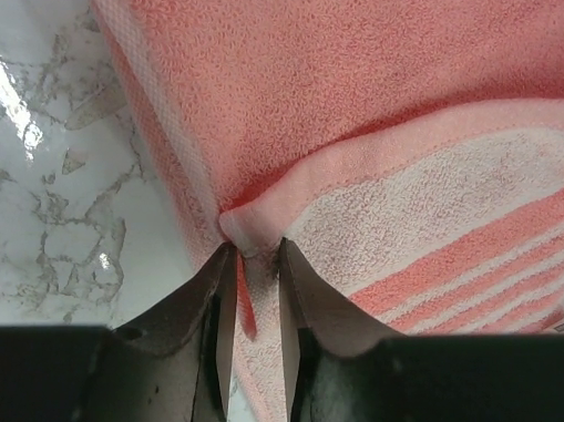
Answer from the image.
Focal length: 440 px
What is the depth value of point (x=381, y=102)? Close to 154 mm.
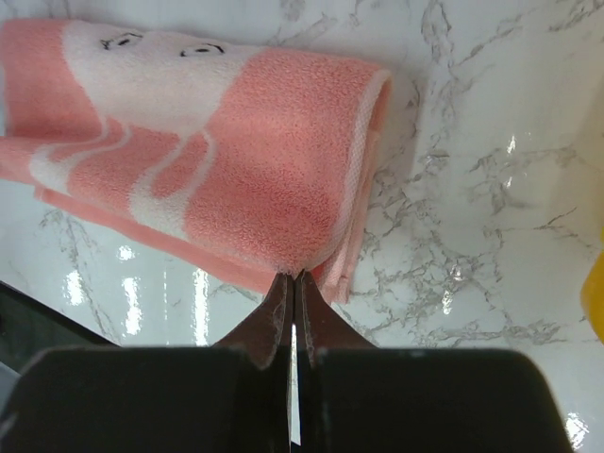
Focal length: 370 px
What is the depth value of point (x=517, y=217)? Close to 160 mm.
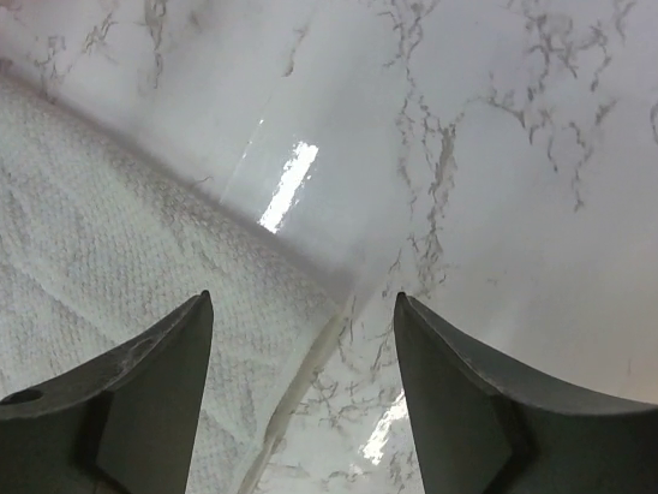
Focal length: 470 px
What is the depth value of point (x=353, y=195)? Close to 200 mm.
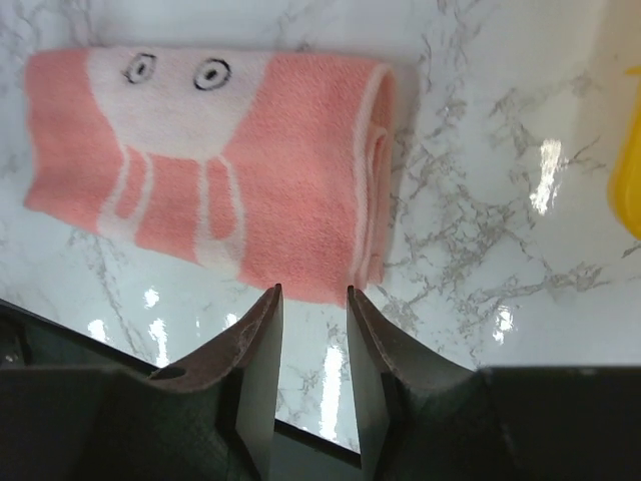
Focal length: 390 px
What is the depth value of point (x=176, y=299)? Close to 298 mm.
